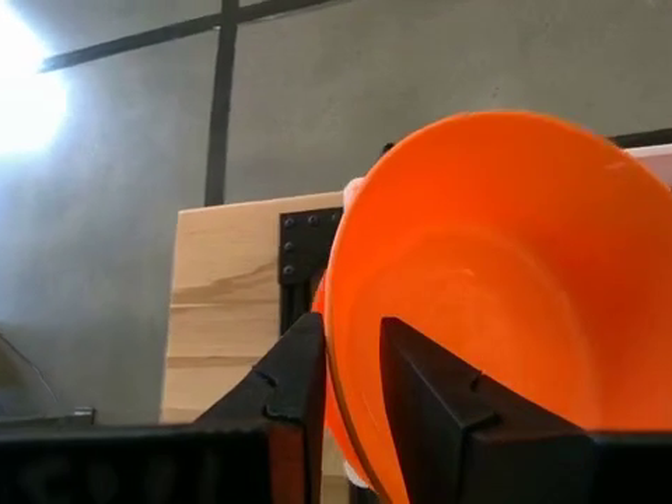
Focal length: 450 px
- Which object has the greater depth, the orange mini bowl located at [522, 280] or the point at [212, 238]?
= point at [212, 238]
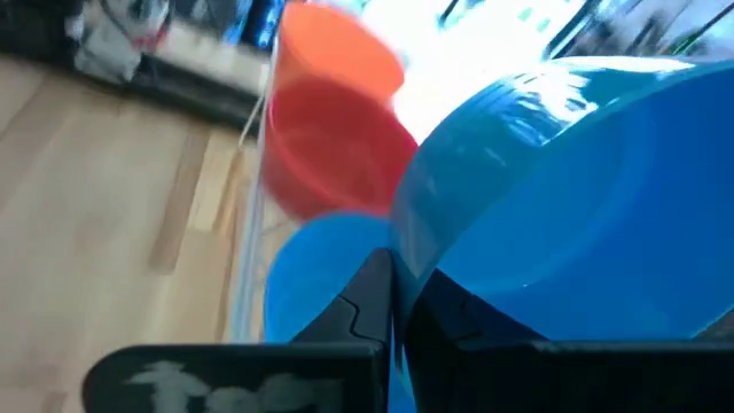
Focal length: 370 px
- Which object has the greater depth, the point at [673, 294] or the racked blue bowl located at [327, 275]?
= racked blue bowl located at [327, 275]
